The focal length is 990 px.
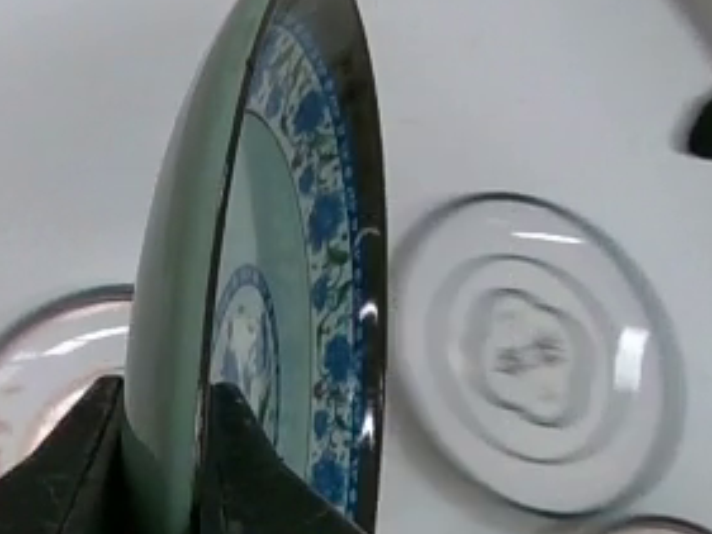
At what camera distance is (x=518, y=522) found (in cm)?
51.6

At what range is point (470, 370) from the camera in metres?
0.533

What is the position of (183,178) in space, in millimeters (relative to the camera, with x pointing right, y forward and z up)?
(-19, 110, 10)

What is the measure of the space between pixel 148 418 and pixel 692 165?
631 mm

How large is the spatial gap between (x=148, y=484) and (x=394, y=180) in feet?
1.535

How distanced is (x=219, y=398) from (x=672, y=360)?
0.510m

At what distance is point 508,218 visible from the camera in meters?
0.575

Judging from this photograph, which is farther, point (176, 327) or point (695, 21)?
point (695, 21)

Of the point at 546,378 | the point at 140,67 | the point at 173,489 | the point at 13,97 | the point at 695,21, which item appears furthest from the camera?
the point at 695,21

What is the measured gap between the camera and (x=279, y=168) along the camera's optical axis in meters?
0.204

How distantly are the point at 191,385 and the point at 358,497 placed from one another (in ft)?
0.432

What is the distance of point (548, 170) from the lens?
61.9cm

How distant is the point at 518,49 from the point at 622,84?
0.079 m

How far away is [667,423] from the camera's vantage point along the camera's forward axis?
0.579 metres

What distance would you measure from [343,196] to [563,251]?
0.384 m

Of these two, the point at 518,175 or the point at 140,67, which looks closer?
the point at 140,67

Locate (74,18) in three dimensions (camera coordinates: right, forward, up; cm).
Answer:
(-14.7, 50.6, 13.0)

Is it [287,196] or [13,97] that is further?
[13,97]

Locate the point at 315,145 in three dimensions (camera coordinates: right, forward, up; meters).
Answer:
(-0.009, 0.210, 0.025)

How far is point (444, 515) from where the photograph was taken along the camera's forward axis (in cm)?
49.8

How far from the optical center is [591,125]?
0.652 metres

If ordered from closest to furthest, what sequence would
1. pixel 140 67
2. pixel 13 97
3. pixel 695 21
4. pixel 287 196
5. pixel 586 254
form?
pixel 287 196
pixel 13 97
pixel 140 67
pixel 586 254
pixel 695 21

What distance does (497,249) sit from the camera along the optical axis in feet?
1.865
